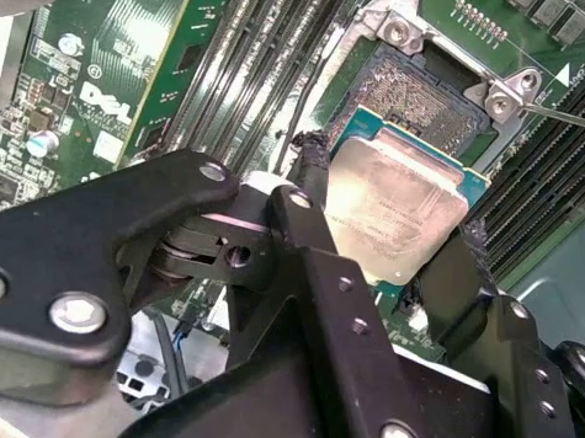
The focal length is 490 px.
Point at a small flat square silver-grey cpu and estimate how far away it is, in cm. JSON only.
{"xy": [395, 204], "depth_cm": 14.3}
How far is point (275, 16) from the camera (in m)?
0.17
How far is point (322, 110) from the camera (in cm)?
18.7
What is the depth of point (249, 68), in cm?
17.9
